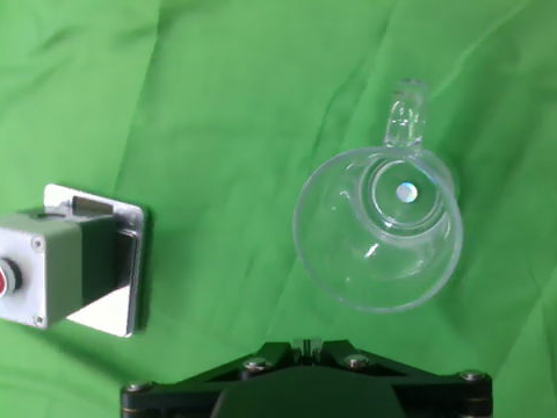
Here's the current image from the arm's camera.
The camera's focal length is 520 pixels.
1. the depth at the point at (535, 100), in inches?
13.7 inches
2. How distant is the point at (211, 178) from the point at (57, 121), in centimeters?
15.9 centimeters
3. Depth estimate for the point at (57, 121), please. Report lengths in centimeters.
49.4 centimeters
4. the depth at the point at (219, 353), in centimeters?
48.5 centimeters
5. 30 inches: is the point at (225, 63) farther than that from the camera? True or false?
false
